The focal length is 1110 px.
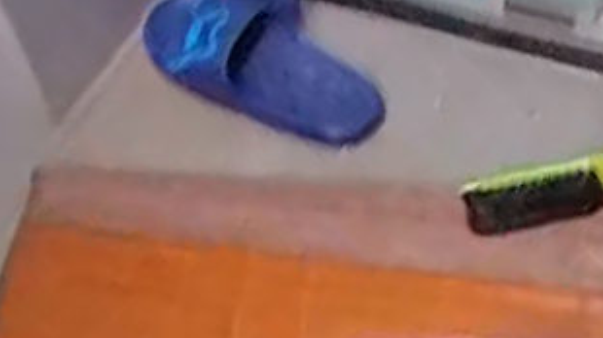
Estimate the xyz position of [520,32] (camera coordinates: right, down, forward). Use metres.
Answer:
(0.223, -0.140, 1.118)

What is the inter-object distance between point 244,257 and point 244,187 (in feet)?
0.261

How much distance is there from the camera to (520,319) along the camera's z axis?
89.8cm

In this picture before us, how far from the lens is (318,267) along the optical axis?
3.113 feet

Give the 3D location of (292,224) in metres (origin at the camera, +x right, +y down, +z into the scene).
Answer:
(-0.008, 0.048, 0.964)

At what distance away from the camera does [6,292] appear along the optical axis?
0.992 meters

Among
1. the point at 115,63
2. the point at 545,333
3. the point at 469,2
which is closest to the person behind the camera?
the point at 545,333

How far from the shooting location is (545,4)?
1081 millimetres

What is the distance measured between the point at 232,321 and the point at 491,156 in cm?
32.6

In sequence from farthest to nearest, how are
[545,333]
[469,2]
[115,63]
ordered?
[115,63], [469,2], [545,333]

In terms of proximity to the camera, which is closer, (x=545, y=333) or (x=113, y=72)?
(x=545, y=333)

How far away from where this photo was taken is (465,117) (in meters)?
1.103

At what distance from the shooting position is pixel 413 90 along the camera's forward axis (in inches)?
44.12

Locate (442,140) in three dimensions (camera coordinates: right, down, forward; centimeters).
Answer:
(14.1, -2.8, 109.9)

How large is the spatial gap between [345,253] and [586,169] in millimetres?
376

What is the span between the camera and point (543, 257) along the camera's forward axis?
899 mm

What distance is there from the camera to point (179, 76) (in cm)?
116.4

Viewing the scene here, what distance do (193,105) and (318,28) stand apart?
0.877 feet

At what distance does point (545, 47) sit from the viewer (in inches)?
44.12

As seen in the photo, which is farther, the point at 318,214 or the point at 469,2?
the point at 469,2

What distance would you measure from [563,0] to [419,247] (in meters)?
0.312

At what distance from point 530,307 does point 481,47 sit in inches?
13.08
